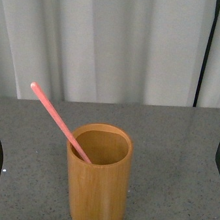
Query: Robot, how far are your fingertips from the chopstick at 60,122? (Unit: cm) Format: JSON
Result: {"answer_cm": 21.1}
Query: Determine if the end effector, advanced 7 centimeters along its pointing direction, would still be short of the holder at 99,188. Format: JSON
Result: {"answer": true}
